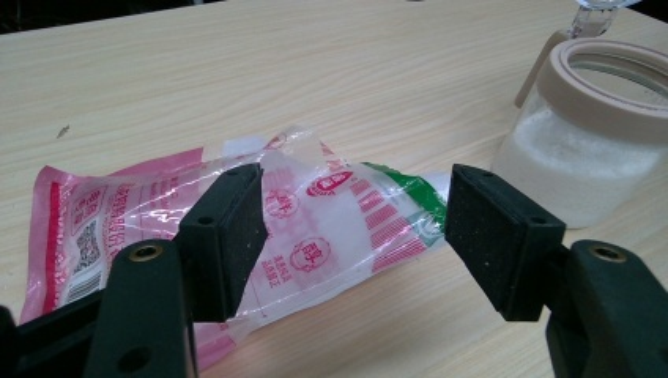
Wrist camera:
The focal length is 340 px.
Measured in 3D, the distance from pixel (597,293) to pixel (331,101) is 11 inches.
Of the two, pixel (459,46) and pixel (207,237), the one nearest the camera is pixel (207,237).
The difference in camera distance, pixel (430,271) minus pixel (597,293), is 6 inches.
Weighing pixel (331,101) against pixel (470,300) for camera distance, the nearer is pixel (470,300).
